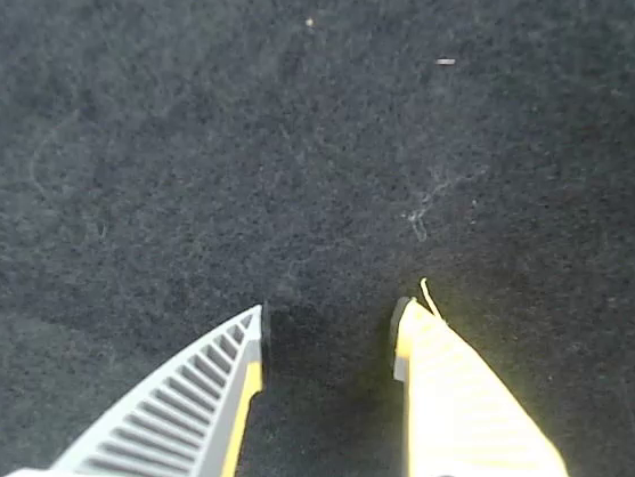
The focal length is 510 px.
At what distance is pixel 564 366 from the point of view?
0.459ft

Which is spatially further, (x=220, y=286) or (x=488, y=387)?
(x=220, y=286)

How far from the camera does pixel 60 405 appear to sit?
146 mm

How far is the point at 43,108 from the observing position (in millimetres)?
121

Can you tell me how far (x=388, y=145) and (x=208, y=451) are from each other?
77mm

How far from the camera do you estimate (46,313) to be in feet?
0.451

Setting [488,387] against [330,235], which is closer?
[488,387]

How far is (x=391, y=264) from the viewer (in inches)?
5.19

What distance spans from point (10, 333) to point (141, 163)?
62 millimetres

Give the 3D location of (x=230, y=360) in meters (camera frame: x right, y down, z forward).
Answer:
(-0.018, 0.026, 0.108)

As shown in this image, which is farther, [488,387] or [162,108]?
[162,108]

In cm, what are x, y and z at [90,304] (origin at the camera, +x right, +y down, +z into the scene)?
(-6.1, 1.8, 13.7)

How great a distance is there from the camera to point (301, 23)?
11.4 cm

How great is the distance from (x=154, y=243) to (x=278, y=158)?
39 millimetres

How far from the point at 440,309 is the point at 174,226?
0.236 feet

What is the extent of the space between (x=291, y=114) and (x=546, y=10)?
2.32 inches

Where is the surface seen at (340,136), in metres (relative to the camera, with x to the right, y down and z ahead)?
(0.005, -0.024, 0.122)

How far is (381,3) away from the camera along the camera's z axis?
113 mm

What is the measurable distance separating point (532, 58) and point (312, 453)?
11.9cm

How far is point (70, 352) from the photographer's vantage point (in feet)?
0.463

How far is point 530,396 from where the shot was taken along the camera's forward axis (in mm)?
143
